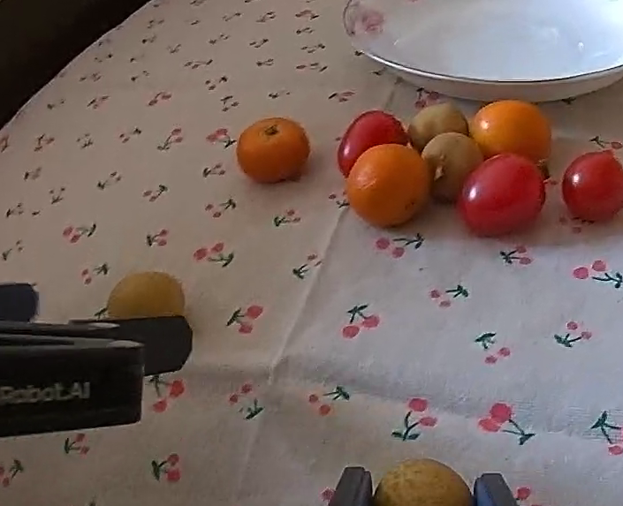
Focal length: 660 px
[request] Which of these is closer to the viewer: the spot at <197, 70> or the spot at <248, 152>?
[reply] The spot at <248, 152>
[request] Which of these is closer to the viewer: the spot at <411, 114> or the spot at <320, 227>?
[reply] The spot at <320, 227>
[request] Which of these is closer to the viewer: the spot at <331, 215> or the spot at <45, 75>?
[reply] The spot at <331, 215>
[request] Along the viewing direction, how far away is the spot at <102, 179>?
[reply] About 34.7 cm
